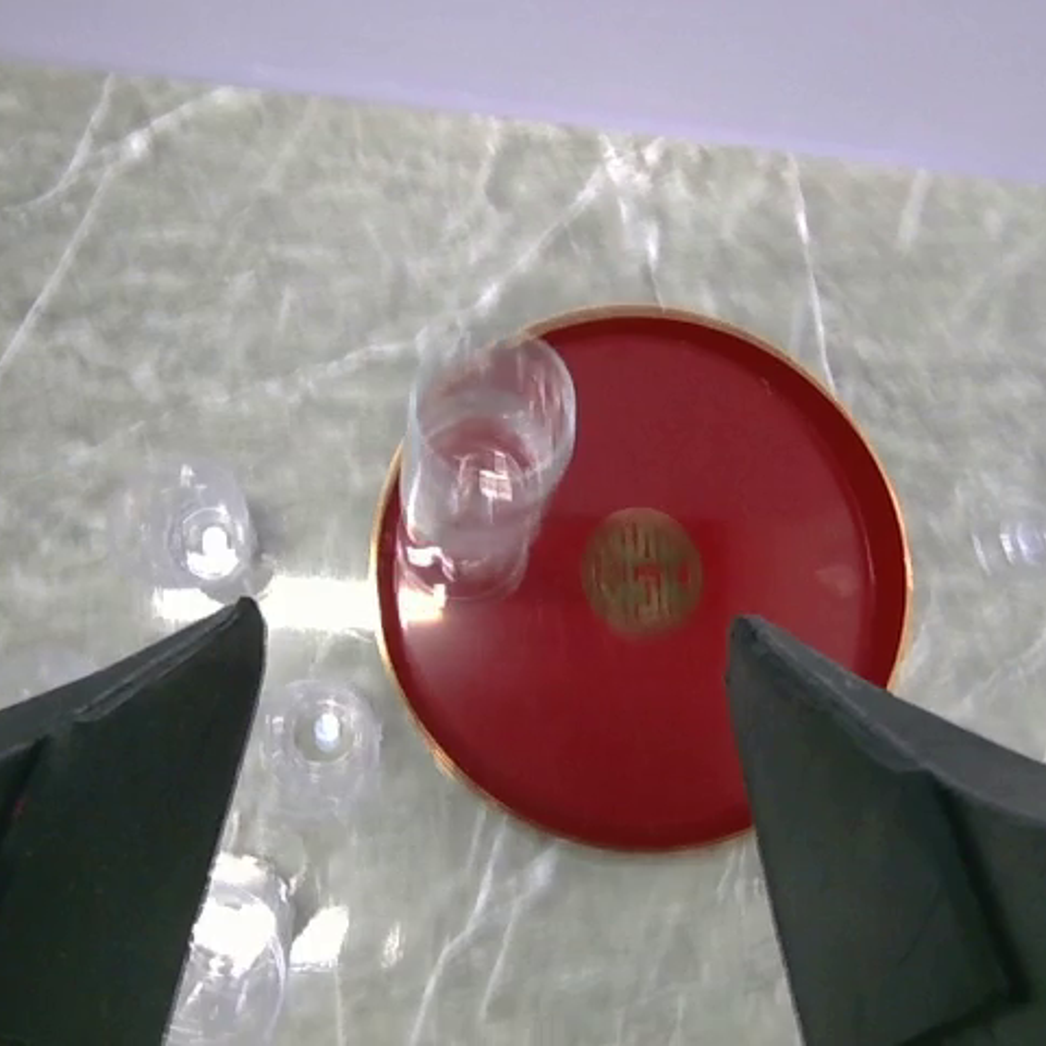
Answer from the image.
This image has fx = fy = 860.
- What would you say the width of the gold emblem is?
- 0.069 metres
- Need depth of the gold emblem from the camera.
- 0.487 metres
